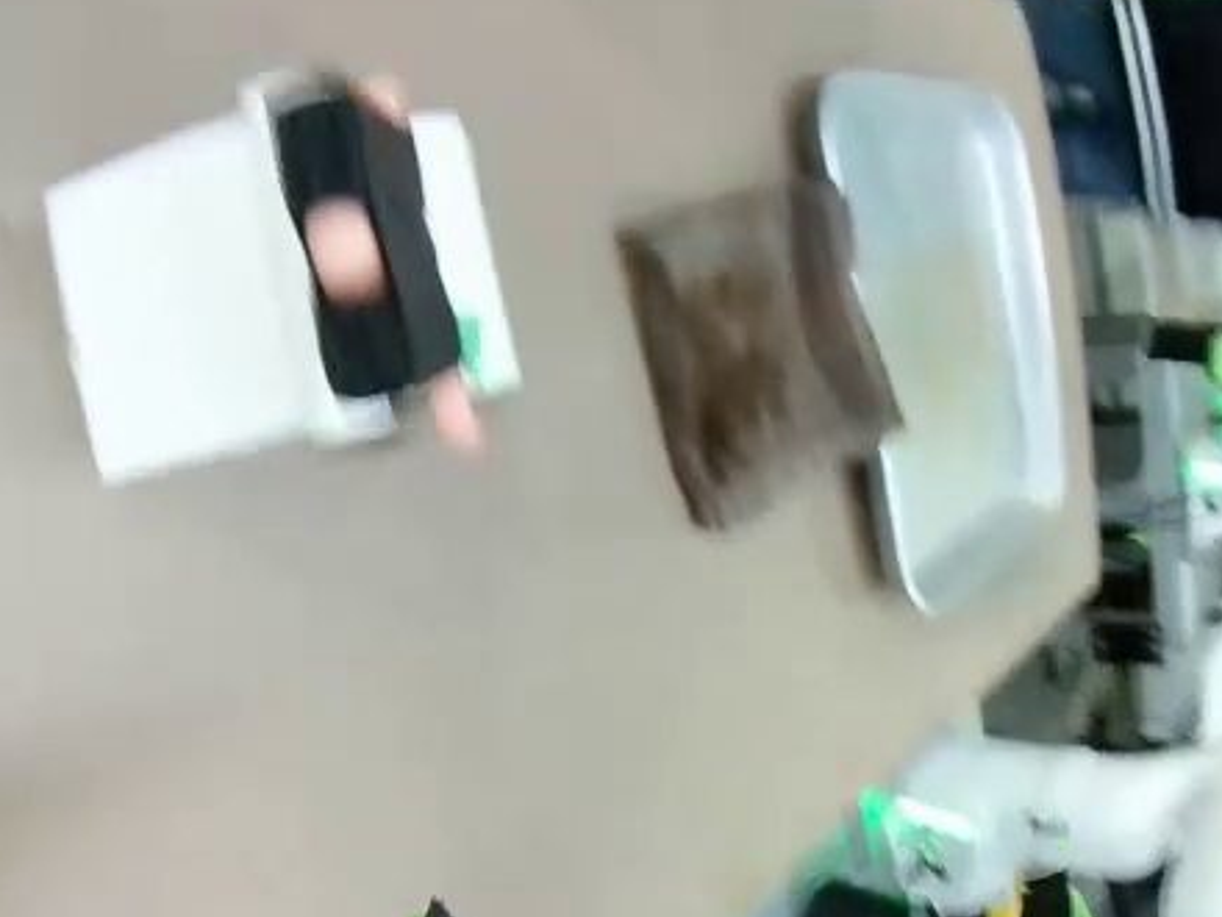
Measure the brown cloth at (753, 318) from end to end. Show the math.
True size ≈ 15.9 cm
Opposite edges: (723, 199), (795, 479)
Apparent size = √((795 - 723)² + (479 - 199)²) = 289 px
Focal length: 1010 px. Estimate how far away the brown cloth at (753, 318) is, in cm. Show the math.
Depth = focal length · true size / apparent size = 1010 · 15.9 / 289 = 55.6 cm
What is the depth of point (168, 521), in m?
0.33
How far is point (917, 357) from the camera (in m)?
0.67
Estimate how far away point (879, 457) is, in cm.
60.3
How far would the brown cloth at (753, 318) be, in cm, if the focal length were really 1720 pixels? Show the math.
Depth = focal length · true size / apparent size = 1720 · 15.9 / 289 = 94.6 cm
